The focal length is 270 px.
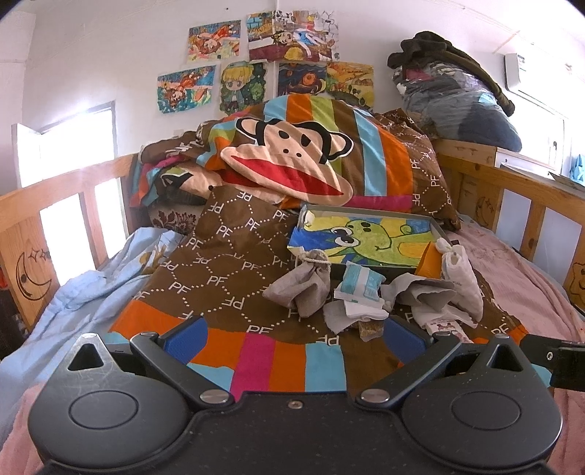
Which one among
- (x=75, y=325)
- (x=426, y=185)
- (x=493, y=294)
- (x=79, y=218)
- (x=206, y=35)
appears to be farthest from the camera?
(x=206, y=35)

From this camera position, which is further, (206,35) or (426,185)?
(206,35)

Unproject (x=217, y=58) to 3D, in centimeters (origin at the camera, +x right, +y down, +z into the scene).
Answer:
(-43.3, -107.3, 119.1)

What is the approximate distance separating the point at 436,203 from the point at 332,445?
2.408 feet

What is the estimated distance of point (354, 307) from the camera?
0.379m

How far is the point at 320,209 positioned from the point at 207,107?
1080 mm

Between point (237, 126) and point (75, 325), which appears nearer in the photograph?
point (75, 325)

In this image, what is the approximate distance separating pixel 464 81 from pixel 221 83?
1.236 meters

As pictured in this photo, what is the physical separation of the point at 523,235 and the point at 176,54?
1.829m

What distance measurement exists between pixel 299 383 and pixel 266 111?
84.9 centimetres

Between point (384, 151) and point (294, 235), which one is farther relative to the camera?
point (384, 151)

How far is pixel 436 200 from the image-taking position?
65.5 cm

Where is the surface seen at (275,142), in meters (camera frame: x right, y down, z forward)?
(-0.055, -0.289, 0.678)

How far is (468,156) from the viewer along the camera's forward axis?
82.7 cm

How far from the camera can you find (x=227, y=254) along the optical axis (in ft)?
1.830

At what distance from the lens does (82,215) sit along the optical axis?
483 millimetres

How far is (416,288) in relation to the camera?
1.203ft

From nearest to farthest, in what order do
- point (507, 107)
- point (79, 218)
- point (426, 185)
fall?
1. point (79, 218)
2. point (426, 185)
3. point (507, 107)

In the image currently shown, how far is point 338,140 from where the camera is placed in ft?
2.347

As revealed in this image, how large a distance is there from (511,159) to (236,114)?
3.138 feet

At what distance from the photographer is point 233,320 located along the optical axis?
377 millimetres

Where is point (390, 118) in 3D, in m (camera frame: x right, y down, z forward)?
(0.385, -0.546, 0.975)

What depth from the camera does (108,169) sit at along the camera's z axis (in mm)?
549
